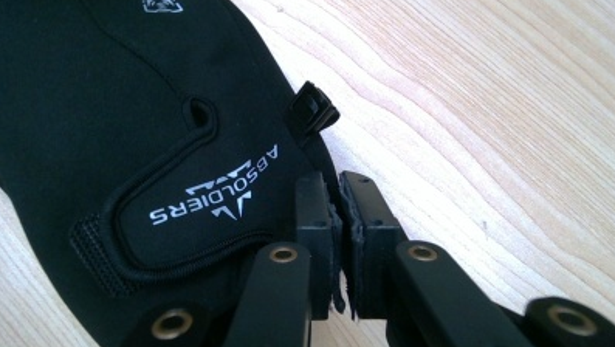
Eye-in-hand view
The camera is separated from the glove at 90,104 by 13.7 centimeters.
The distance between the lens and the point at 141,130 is 13.7 centimeters.
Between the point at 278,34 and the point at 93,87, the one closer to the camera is the point at 93,87.
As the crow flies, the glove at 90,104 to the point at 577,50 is 27.5 centimeters.
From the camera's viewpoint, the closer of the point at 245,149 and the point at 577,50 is the point at 245,149.
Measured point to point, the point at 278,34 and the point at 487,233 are 15.7 centimeters apart.
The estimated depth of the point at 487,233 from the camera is 17.4 centimeters.
